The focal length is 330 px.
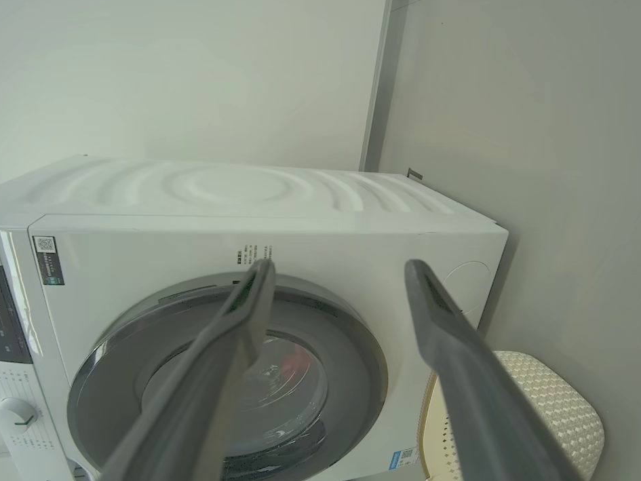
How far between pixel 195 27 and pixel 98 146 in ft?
1.280

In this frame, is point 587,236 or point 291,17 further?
point 291,17

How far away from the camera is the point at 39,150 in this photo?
854mm

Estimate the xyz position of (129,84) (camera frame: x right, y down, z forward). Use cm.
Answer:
(-47.6, -38.7, 84.7)

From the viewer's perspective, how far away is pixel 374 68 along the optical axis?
916 mm

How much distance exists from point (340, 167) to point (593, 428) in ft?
2.677

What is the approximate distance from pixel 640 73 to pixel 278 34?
0.753m

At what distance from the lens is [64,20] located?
773mm

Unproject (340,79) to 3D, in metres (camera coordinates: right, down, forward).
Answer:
(0.052, -0.431, 0.914)

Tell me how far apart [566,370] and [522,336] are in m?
0.091

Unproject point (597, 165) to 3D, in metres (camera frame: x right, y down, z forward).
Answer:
(0.365, -0.100, 0.427)

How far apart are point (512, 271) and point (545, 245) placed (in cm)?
7.9

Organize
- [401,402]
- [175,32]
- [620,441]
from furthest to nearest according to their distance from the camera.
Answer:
[175,32] → [401,402] → [620,441]

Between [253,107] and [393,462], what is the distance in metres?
0.900

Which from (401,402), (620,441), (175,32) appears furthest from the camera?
(175,32)

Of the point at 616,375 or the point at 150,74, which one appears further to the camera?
the point at 150,74

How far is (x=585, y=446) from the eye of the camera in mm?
351

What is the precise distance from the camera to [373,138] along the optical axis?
3.227 feet

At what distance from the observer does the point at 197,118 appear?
35.32 inches

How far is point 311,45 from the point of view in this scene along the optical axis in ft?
2.881

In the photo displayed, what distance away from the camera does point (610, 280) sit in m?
0.395

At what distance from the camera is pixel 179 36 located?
835 mm
